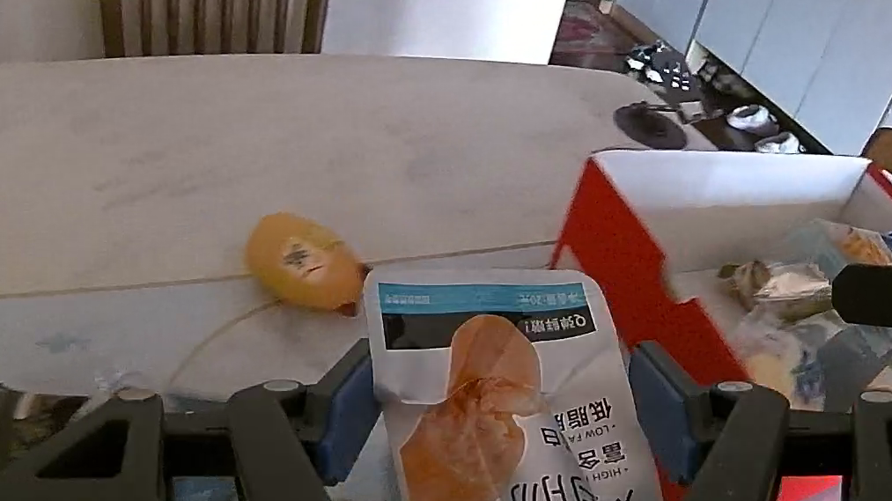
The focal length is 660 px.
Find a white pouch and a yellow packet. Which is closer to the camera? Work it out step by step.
White pouch: at (506, 402), depth ≈ 13.7 cm
Yellow packet: at (304, 261), depth ≈ 35.4 cm
Comparison: 13.7 < 35.4
Closer: white pouch
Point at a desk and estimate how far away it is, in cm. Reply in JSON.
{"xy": [75, 173], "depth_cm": 41.8}
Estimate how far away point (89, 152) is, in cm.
43.9
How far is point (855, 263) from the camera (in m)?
0.172
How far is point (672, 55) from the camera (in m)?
2.779
